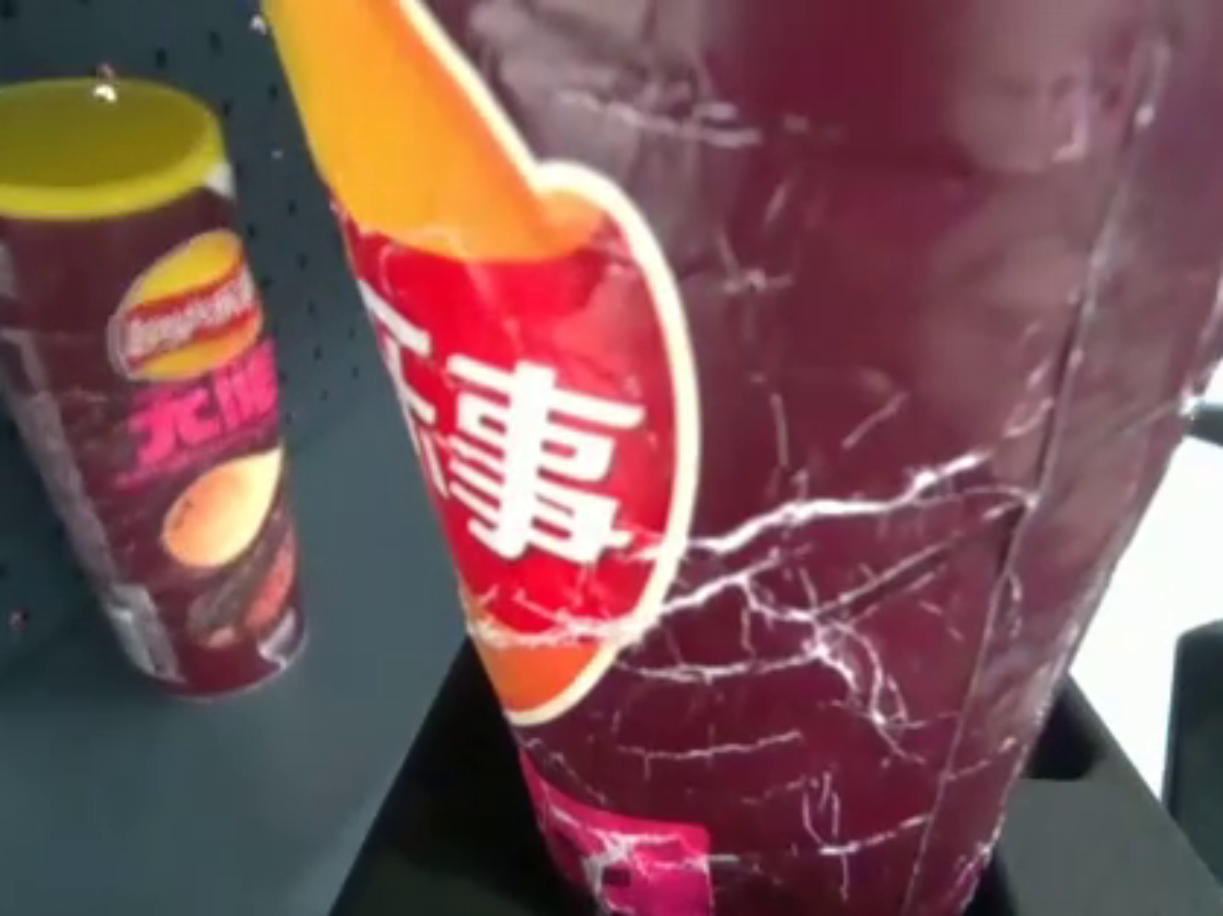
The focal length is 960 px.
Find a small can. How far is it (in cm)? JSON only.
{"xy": [68, 170], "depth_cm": 23.7}
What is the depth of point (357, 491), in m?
0.47
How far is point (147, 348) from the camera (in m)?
0.27
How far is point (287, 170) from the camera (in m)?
0.40
